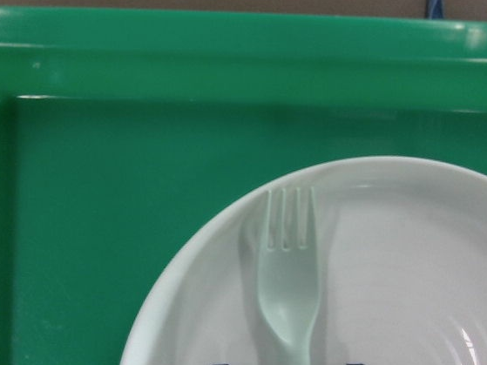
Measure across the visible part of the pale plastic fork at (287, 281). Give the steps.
Physical span: about 2.3 cm
Endpoints: (257, 281), (319, 281)
Span in the image = 319 - 257 = 62 px
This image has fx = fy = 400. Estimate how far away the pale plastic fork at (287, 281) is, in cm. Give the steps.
Depth = focal length * physical span / span in the image = 400 * 2.3 / 62 = 14.8 cm
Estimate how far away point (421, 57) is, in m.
0.129
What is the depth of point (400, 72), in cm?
13.6
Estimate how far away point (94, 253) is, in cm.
16.0
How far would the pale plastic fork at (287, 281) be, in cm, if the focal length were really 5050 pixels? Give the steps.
Depth = focal length * physical span / span in the image = 5050 * 2.3 / 62 = 187.3 cm
